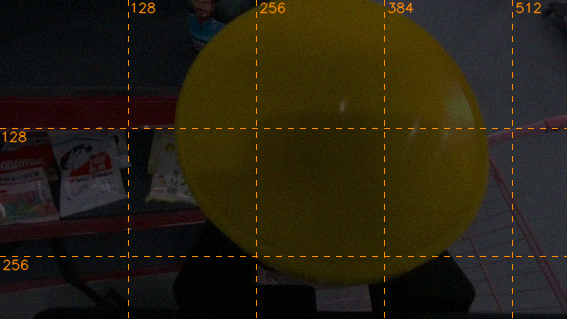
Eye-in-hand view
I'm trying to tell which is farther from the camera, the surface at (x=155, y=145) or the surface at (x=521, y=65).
surface at (x=521, y=65)
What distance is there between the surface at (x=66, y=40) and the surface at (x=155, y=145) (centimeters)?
40.4
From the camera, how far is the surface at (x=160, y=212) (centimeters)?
69.1
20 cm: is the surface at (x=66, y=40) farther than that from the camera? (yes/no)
yes
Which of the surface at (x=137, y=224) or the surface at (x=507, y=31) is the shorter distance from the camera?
surface at (x=137, y=224)
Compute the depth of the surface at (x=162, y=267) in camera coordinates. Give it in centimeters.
101.9
